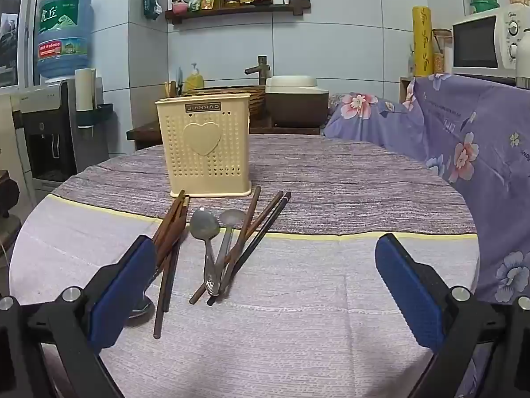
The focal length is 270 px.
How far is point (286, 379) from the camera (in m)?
0.135
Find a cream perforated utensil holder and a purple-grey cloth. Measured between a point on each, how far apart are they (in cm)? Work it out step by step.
Cream perforated utensil holder: at (206, 144), depth ≈ 39.9 cm
Purple-grey cloth: at (309, 316), depth ≈ 19.2 cm
Gap across the image ≈ 19.3 cm
Depth gap = 39.9 - 19.2 = 20.7 cm
Straight-line distance = sqrt(gap across the image^2 + depth gap^2) = sqrt(19.3^2 + 20.7^2) = 28.3 cm
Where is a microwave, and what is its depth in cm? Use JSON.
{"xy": [486, 44], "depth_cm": 64.8}
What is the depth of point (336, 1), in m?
1.232
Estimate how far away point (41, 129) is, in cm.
85.2
